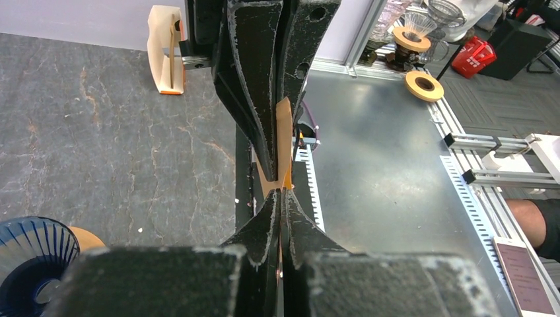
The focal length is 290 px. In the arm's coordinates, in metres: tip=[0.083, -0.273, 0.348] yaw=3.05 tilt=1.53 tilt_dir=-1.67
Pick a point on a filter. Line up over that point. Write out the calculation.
Filter: at (284, 141)
Spot straight below the gripper: (241, 310)
Offset right in the image ≈ 0.002 m
Offset up in the image ≈ 0.036 m
Image right, in the arm's axes = (cos(yaw), sin(yaw)) = (cos(3.05), sin(3.05)) = (-0.996, 0.091)
Image up, in the arm's axes = (-sin(yaw), cos(yaw)) = (-0.091, -0.996)
Move = offset right × image right + offset up × image up = 0.002 × (-0.996, 0.091) + 0.036 × (-0.091, -0.996) = (-0.005, -0.036) m
Target = tip + move = (0.083, -0.273) + (-0.005, -0.036) = (0.078, -0.309) m
Length of the move = √((-0.005)² + (-0.036)²) = 0.036 m
Lined up before the move (within 0.02 m)? 0.036 ≥ 0.02, so no
